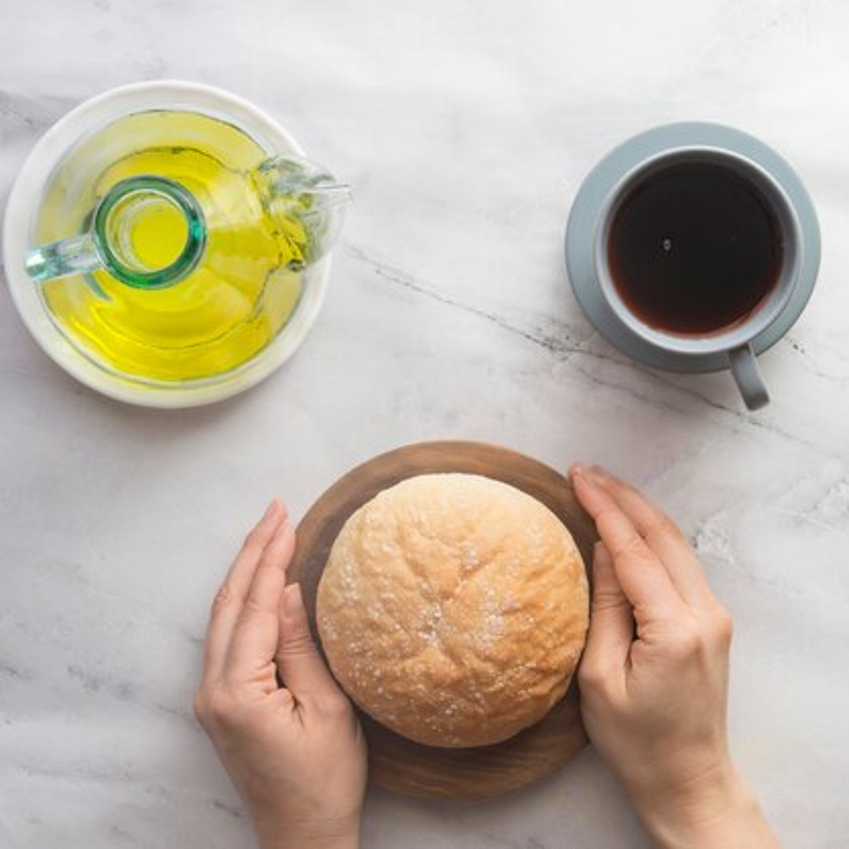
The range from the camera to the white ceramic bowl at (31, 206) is 93 cm.
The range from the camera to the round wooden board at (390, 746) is 94 cm.
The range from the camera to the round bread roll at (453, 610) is 88 cm.
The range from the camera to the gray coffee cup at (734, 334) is 87 cm.
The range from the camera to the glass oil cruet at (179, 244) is 88 cm.
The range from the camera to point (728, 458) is 96 cm.
